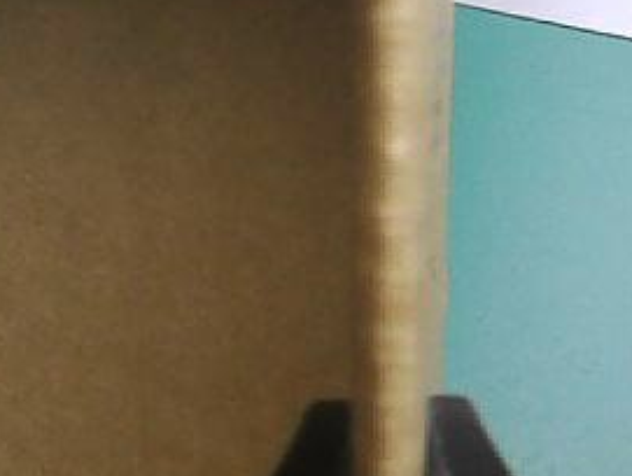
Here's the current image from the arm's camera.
1. How much distance separates the camera from the spot at (302, 449)? Answer in a sentence.
By my estimate, the spot at (302, 449) is 10.6 centimetres from the camera.
2. distance camera the spot at (591, 397)
Answer in a sentence.
The spot at (591, 397) appears at a camera distance of 47.6 centimetres.
3. The spot at (616, 367): less than 21 centimetres from camera? Reply YES or NO.
NO
4. Checking: how far is the spot at (302, 449) from the spot at (616, 367)? Answer in a sentence.
The distance from the spot at (302, 449) to the spot at (616, 367) is 39.9 centimetres.
5. Looking at this photo, what's the depth of the spot at (82, 136)? Answer in a sentence.
The distance between the camera and the spot at (82, 136) comes out to 19.4 centimetres.
